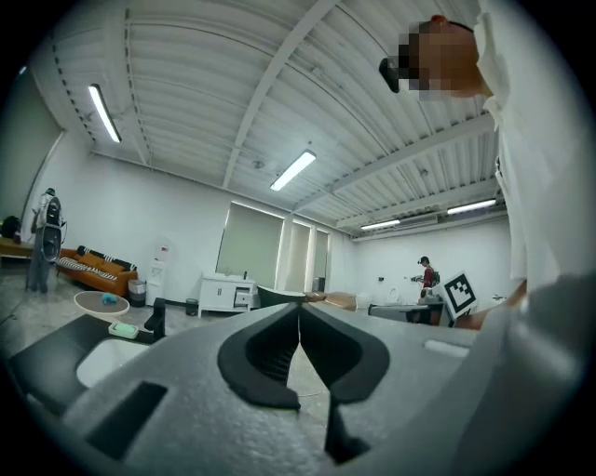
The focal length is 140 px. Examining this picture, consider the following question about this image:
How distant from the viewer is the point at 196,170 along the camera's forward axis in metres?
2.57

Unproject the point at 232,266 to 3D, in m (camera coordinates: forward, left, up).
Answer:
(3.102, 1.551, -0.789)

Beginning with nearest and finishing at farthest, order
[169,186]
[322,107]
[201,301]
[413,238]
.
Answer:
[322,107] → [201,301] → [169,186] → [413,238]

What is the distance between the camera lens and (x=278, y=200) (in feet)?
12.16

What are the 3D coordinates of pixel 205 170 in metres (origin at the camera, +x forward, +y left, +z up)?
(2.590, 2.015, 1.369)

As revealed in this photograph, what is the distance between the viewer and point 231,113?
4.615 ft

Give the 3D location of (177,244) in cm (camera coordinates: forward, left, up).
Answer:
(242.0, 253.3, -25.0)

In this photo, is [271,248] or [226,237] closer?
[226,237]

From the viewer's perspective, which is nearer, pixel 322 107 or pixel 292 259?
pixel 322 107

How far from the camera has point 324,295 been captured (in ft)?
11.34

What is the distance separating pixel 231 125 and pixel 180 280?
9.913 ft

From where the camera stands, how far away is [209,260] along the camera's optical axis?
2781 millimetres

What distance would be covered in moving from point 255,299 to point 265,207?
2.43 m

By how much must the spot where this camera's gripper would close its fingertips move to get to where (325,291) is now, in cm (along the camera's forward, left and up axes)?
(456.4, -96.1, -200.3)

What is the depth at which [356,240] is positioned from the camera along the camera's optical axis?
5.34m

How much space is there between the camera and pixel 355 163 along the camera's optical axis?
2.15m

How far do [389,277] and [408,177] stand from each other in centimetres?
344.6

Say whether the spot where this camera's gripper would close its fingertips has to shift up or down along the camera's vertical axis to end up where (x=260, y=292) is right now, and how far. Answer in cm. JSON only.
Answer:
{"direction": "down", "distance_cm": 127.2}

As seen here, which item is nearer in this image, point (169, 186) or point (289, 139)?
point (289, 139)

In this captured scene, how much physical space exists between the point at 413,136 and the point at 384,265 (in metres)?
4.20

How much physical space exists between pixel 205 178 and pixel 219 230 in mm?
1210

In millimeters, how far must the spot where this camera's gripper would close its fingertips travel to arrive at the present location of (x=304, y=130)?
2140

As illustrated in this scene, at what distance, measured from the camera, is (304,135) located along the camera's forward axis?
174.4 centimetres

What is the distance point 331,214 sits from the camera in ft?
14.19

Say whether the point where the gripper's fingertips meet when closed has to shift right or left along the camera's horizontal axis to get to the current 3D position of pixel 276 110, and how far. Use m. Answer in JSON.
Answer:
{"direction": "left", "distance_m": 0.276}

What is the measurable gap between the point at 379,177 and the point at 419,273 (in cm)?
334.3

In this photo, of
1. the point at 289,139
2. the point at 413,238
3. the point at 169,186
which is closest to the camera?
the point at 289,139
